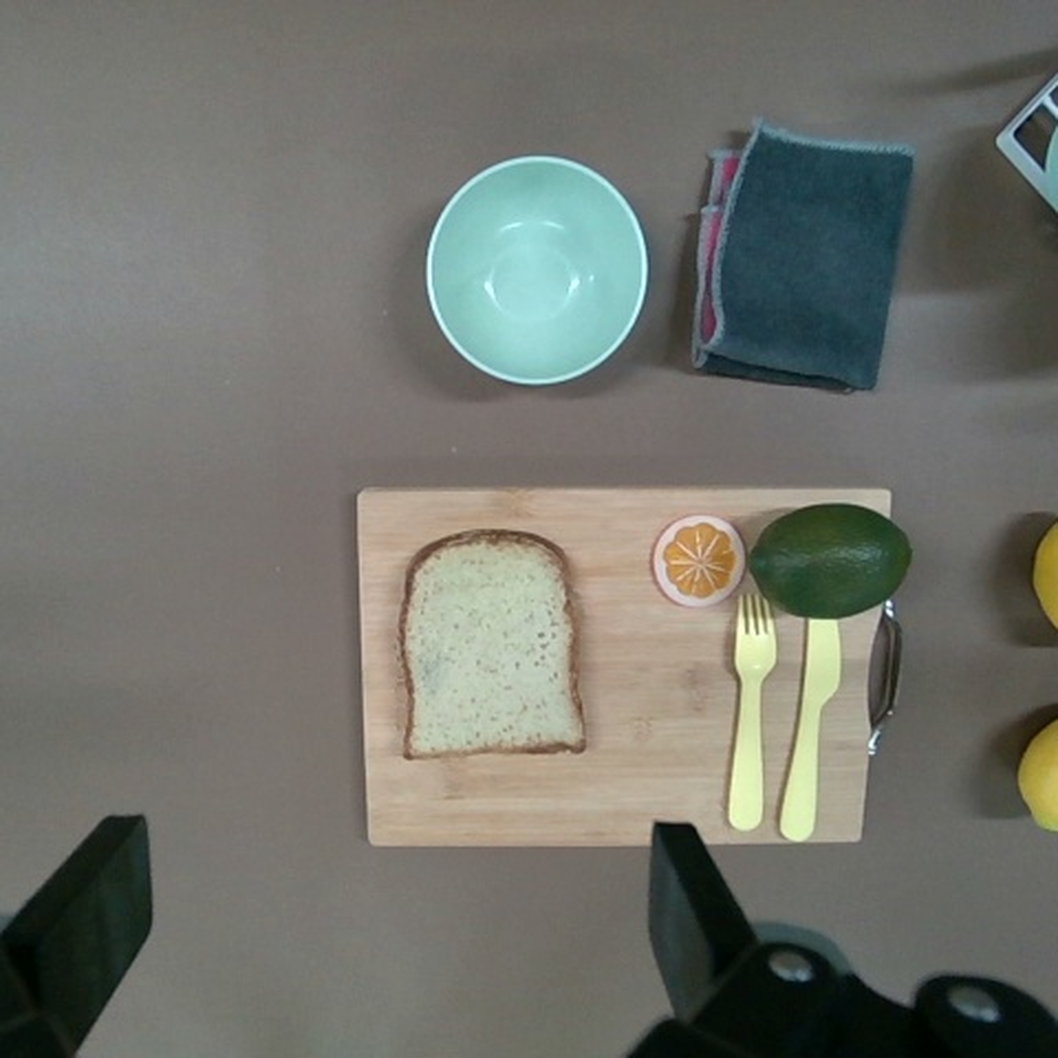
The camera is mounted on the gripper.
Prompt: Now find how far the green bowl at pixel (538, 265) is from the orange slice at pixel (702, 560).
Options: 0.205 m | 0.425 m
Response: 0.205 m

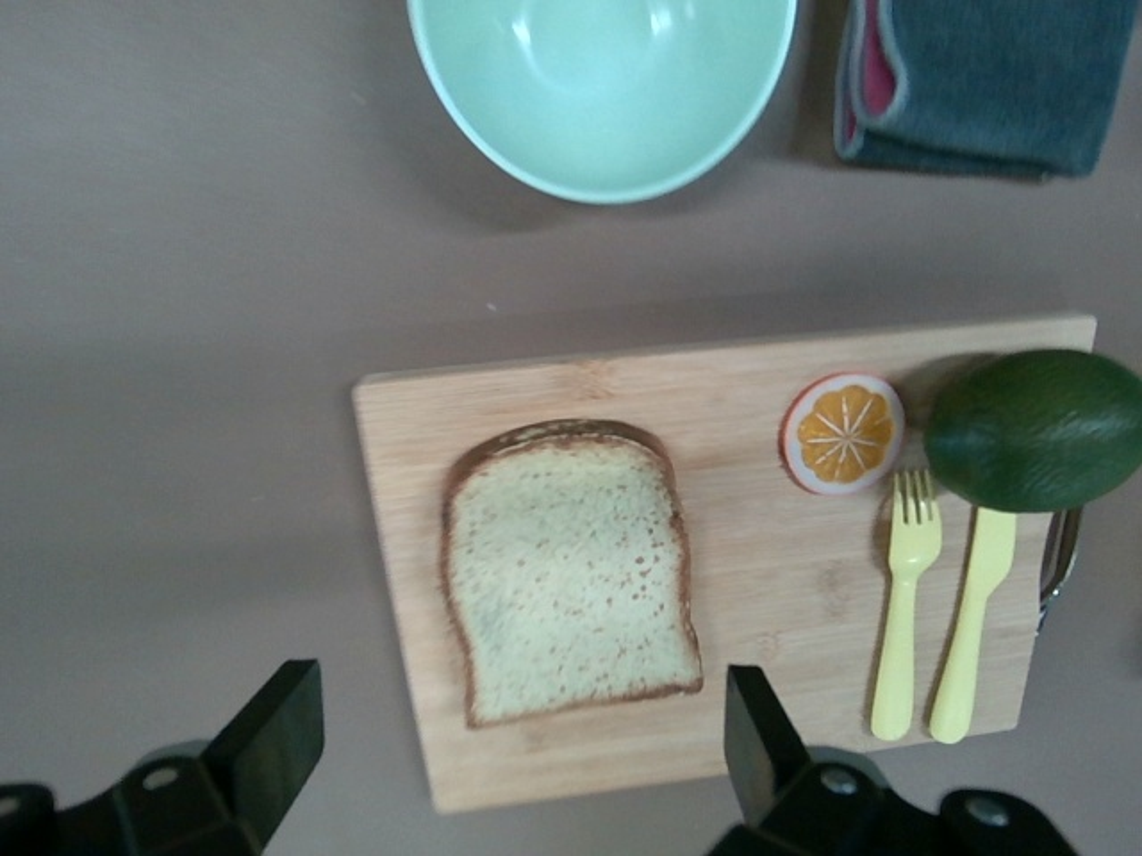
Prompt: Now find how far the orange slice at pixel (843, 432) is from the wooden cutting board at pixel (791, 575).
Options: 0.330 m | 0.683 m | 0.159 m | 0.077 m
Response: 0.077 m

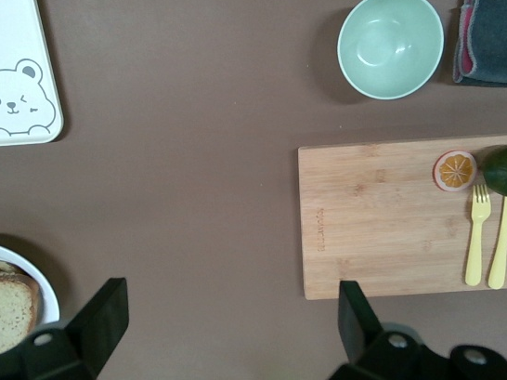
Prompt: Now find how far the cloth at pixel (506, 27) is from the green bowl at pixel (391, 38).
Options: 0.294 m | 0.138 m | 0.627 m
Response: 0.138 m

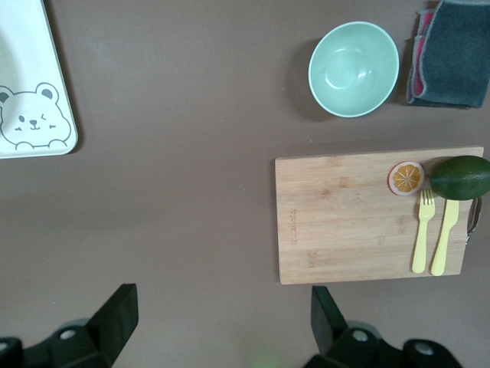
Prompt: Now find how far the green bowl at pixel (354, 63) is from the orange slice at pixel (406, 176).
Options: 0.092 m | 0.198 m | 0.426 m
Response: 0.198 m

